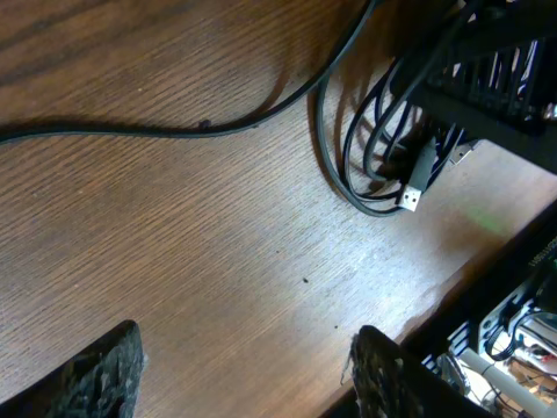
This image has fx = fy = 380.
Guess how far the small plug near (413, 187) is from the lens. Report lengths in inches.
9
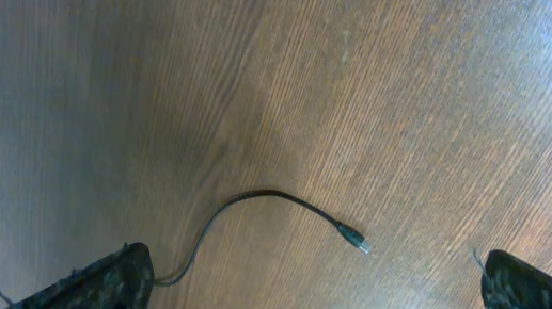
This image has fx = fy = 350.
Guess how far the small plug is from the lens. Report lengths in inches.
11
